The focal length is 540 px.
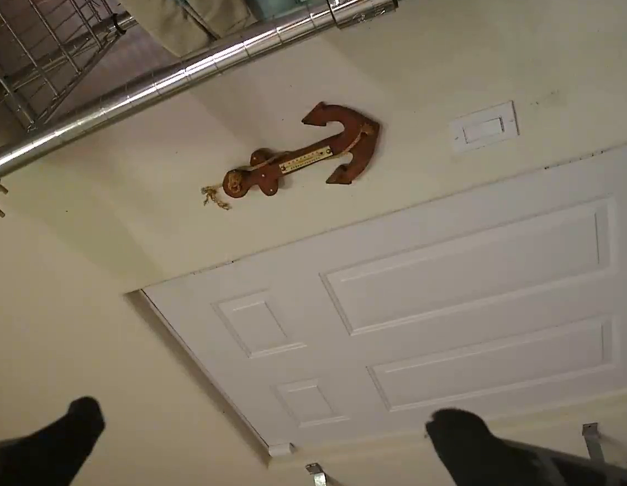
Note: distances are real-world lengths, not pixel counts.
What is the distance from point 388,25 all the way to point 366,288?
1.944 ft

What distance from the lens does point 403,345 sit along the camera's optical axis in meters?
1.383

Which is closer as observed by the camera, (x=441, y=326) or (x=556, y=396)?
(x=441, y=326)

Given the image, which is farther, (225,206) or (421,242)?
(421,242)

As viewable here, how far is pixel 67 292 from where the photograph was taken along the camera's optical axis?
1255 mm

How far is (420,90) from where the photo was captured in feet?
3.065

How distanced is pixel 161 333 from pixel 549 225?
0.949 metres

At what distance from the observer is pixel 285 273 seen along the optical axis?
123.6 centimetres

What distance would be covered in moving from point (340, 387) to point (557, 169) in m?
0.812

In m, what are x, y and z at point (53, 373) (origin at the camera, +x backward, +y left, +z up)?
(-1.460, 0.751, -0.371)

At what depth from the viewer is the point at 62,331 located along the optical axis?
1343mm

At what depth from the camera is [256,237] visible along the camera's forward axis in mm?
1135

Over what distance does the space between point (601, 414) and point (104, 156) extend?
4.767ft

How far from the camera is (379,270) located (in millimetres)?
1220

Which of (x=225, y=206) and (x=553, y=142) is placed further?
(x=225, y=206)

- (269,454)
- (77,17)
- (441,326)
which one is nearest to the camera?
(77,17)

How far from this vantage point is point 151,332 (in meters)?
1.329

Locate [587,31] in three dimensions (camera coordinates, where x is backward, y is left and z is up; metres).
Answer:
(-0.862, -0.441, 0.341)

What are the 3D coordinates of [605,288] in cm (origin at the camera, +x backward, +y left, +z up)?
(-123.3, -67.6, -9.8)

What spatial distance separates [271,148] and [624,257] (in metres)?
0.804

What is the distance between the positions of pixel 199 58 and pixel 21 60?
0.661 m

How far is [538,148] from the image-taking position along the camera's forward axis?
0.992m

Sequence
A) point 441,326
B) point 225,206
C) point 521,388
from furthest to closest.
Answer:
point 521,388
point 441,326
point 225,206
